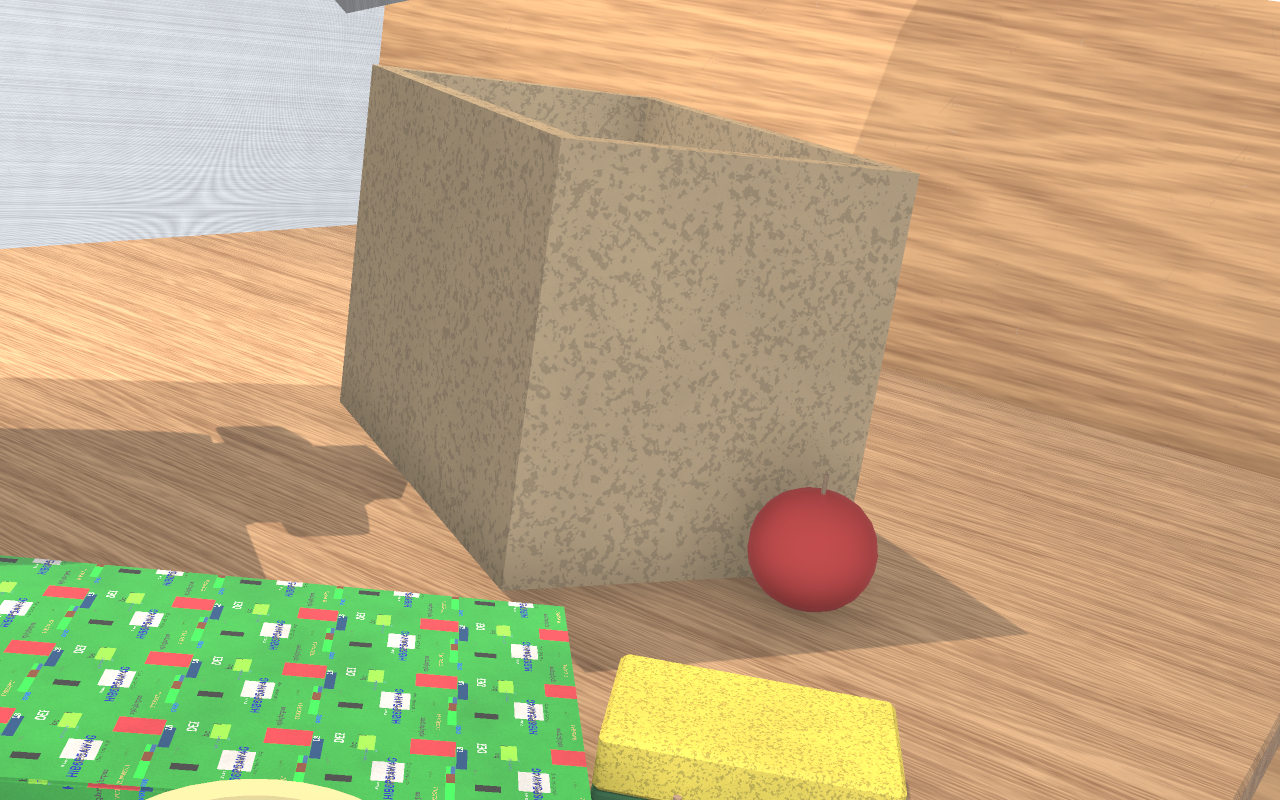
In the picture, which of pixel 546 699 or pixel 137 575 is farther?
pixel 137 575

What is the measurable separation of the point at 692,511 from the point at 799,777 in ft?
0.773

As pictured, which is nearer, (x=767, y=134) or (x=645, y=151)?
(x=645, y=151)

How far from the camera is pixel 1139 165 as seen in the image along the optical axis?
115.0 cm

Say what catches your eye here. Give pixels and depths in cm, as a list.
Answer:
- sponge [741, 739]: 53.7 cm

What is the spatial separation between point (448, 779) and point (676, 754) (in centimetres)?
8.3

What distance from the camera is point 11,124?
358.0 cm

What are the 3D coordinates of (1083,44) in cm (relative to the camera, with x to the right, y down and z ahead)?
(35.5, -28.4, 115.9)

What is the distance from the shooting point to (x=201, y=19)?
151.79 inches

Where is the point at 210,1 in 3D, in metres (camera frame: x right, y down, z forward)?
(-1.143, -1.061, 3.859)

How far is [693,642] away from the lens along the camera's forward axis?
68.0cm

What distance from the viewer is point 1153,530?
37.50 inches

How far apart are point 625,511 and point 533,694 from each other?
17.3 centimetres

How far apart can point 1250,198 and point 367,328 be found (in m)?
0.678

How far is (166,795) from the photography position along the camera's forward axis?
41.5cm

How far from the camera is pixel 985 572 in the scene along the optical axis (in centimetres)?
82.9

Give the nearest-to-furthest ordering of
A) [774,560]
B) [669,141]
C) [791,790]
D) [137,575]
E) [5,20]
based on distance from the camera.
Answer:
[791,790] → [137,575] → [774,560] → [669,141] → [5,20]

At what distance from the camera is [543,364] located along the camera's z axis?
0.677 m
